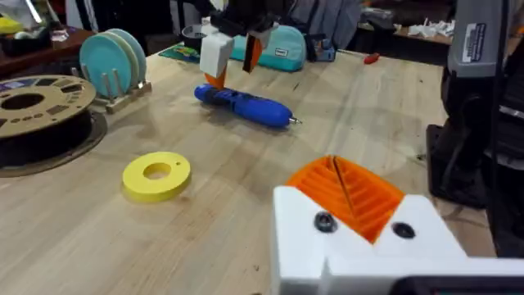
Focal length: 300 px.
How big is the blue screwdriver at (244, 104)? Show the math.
Real span ~ 21.7 cm
Edge pixels: (196, 88), (301, 123)
Span in the image = sqrt((301 - 196)**2 + (123 - 88)**2) = 111 px
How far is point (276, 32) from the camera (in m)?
0.745
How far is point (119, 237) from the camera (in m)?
0.335
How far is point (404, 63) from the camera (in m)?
0.852
